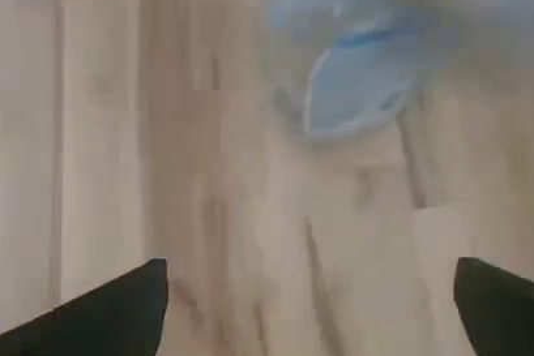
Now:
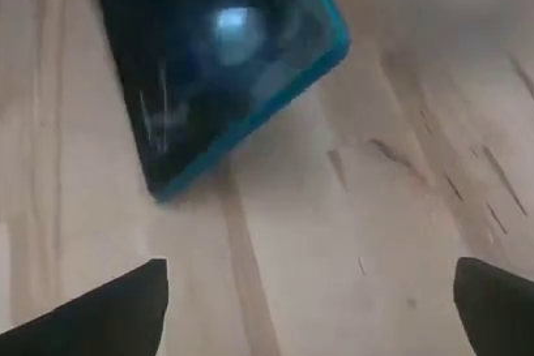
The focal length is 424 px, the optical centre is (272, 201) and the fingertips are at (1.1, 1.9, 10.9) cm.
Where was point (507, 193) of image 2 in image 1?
[259, 345]
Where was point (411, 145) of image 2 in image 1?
[201, 288]
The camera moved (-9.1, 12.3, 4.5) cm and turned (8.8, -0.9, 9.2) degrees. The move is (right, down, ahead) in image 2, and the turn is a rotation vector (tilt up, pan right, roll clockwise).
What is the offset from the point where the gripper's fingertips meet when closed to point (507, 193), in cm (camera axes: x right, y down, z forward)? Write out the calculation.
Match in image 1: (259, 345)
Lens distortion: small
Without the rotation = (259, 345) rotated by (-8.8, 0.9, -9.2) degrees = (295, 422)
Shift in y = 422 − 193 = 229 px
Pixels from centre = 422 − 201 = 221 px
Depth = (focal length × move down − pixels from centre × move ahead) / shift = (424 × 12.3 − 221 × 4.5) / 229 = (5215.2 − 994.5) / 229 = 4220.7 / 229 = 18.4 cm
Right of the camera = (x − centre x) × depth / focal length = (507 − 272) × 18.4 / 424 = 10.2 cm
Down from the camera = (y − centre y) × depth / focal length = (193 − 201) × 18.4 / 424 = -0.3 cm
From the fingertips = (right, down, depth) − fingertips = (10.2, -0.3, 18.4) − (1.1, 1.9, 10.9) = (9.1, -2.2, 7.5) cm
Would the fingertips close on that exact spot? no
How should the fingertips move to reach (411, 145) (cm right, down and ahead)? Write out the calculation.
Match in image 1: (201, 288)
Lens distortion: small
Without the rotation = (201, 288) rotated by (-8.8, 0.9, -9.2) degrees = (225, 368)
Shift in y = 368 − 145 = 223 px
Pixels from centre = 368 − 201 = 167 px
Depth = (focal length × move down − pixels from centre × move ahead) / shift = (424 × 12.3 − 167 × 4.5) / 223 = (5215.2 − 751.5) / 223 = 4463.7 / 223 = 20.0 cm
Right of the camera = (x − centre x) × depth / focal length = (411 − 272) × 20.0 / 424 = 6.6 cm
Down from the camera = (y − centre y) × depth / focal length = (145 − 201) × 20.0 / 424 = -2.6 cm
From the fingertips = (right, down, depth) − fingertips = (6.6, -2.6, 20.0) − (1.1, 1.9, 10.9) = (5.5, -4.5, 9.1) cm
Would the fingertips close on that exact spot? no
